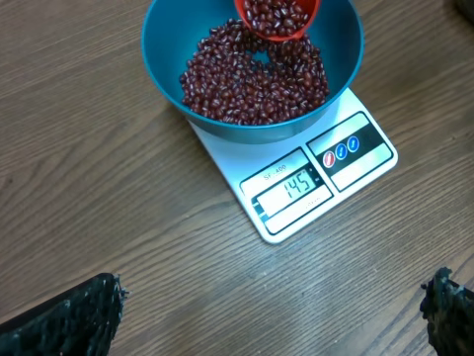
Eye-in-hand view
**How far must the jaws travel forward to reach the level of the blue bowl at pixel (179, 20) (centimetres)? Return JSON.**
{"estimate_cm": 23}

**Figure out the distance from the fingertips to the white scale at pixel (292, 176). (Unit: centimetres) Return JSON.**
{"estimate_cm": 20}

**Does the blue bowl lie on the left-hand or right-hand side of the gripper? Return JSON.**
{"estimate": "left"}

